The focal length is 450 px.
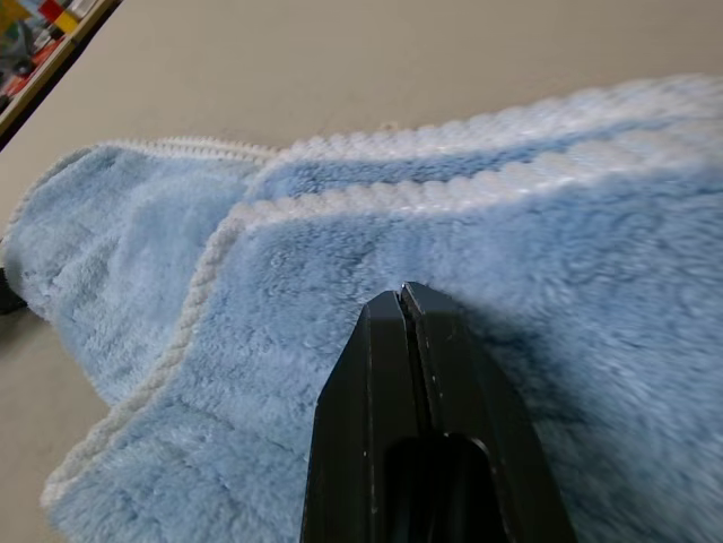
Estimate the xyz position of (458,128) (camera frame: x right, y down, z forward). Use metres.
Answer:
(0.026, -0.037, 0.114)

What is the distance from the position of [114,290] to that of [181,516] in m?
0.09

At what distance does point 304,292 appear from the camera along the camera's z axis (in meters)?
0.10

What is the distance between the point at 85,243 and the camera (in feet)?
0.59

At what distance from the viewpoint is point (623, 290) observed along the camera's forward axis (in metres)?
0.07

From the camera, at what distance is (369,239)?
0.340 ft

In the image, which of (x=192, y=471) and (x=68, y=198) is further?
(x=68, y=198)

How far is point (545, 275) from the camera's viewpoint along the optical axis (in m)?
0.08

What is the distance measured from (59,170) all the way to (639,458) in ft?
0.85

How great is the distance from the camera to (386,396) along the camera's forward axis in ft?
0.20

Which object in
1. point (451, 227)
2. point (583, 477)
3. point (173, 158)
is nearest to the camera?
point (583, 477)

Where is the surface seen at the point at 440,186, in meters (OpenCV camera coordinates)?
(0.020, -0.020, 0.104)

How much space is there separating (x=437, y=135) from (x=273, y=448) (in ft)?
0.28

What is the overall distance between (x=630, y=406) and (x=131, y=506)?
0.10 m

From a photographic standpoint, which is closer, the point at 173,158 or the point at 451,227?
the point at 451,227

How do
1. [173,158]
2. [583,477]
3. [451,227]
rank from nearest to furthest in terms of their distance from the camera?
[583,477] < [451,227] < [173,158]

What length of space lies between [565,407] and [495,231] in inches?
1.39

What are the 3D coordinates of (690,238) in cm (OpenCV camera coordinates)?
(5.4, -0.5, 7.1)

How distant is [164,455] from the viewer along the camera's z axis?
10.0cm

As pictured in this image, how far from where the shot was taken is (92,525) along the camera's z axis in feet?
0.29

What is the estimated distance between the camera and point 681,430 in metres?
0.07

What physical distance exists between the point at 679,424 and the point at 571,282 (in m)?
0.03

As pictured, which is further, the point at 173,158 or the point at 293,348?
the point at 173,158
